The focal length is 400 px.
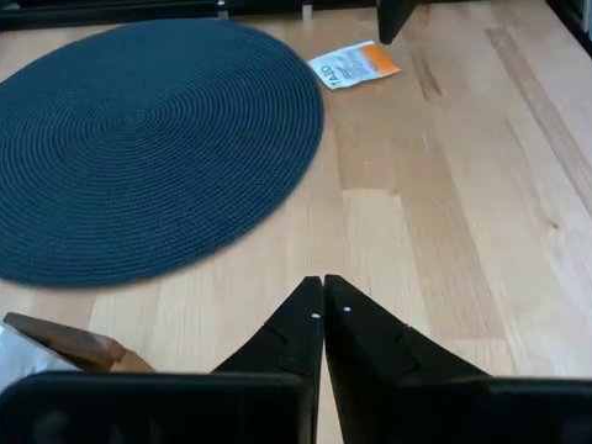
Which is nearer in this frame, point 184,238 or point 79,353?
point 79,353

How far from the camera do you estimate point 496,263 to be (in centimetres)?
29.3

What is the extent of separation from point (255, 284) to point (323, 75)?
0.827ft

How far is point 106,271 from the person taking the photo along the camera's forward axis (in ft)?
0.96

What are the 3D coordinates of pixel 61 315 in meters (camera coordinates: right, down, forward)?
(-0.168, 0.066, 0.275)

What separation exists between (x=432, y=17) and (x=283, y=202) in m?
0.34

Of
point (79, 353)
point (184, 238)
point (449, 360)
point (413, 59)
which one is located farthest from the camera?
point (413, 59)

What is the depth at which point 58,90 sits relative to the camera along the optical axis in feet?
1.41

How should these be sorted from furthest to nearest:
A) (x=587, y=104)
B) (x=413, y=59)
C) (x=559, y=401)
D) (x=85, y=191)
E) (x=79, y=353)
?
1. (x=413, y=59)
2. (x=587, y=104)
3. (x=85, y=191)
4. (x=79, y=353)
5. (x=559, y=401)

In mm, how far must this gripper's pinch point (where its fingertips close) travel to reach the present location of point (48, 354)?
165

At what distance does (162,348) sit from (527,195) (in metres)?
0.30

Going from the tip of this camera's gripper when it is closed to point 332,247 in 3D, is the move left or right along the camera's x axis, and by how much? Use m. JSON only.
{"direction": "right", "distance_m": 0.022}

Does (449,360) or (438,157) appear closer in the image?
(449,360)

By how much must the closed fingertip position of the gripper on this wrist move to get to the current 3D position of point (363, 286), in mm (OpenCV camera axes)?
(42, 26, 175)

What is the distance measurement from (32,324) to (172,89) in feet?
0.97

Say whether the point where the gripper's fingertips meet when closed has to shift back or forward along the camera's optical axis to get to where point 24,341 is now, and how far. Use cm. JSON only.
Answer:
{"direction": "forward", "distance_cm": 7.9}

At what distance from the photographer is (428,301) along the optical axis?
27.7 cm

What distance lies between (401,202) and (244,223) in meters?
0.13

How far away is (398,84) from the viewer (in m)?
0.42

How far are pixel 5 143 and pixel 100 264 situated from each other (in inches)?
7.71

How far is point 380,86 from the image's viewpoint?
0.42 metres

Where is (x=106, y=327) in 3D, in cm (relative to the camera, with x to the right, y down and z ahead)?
(-13.1, 7.3, 26.9)

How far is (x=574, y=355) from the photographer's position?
0.830 ft

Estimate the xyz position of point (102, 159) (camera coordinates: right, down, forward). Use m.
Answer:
(-0.180, -0.058, 0.363)

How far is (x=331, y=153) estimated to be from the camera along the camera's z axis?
36.3cm

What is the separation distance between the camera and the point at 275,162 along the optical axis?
0.36 m

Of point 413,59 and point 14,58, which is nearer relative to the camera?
point 413,59
